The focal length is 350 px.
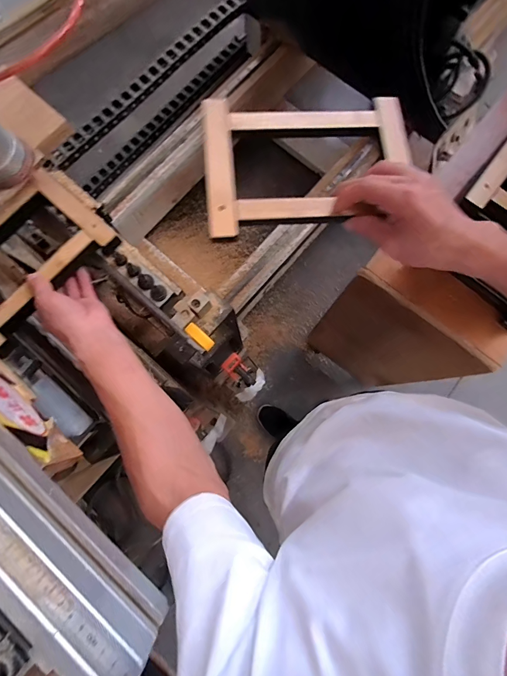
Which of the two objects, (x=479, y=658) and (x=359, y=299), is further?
(x=359, y=299)

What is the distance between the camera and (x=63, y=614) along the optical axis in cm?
22.3

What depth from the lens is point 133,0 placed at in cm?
201.0

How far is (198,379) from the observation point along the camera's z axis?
1.447 metres

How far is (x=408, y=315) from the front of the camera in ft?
2.229

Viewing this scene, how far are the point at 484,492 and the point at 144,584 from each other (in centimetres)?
26.4

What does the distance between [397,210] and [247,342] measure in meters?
1.228

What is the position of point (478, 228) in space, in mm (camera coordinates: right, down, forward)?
(223, -109, 342)

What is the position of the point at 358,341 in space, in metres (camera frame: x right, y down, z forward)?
(0.317, 0.011, 1.044)

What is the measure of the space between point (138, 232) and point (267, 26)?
1.103 m

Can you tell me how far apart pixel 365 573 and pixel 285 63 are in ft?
6.107

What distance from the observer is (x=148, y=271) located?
665 mm

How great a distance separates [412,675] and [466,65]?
1742mm

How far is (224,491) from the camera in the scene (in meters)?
0.388

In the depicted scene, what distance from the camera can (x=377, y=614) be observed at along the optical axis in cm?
18.1

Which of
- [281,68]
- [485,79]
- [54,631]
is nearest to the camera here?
[54,631]

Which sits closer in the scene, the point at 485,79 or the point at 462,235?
the point at 462,235

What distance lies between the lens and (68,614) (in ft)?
0.735

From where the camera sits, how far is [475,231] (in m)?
0.341

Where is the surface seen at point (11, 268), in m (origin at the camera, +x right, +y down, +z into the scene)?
(-0.509, -0.146, 0.728)

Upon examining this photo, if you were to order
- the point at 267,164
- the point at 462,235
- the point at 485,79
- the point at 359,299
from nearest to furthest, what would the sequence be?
the point at 462,235 → the point at 359,299 → the point at 485,79 → the point at 267,164

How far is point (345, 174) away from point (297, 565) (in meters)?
1.423

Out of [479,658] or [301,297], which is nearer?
[479,658]
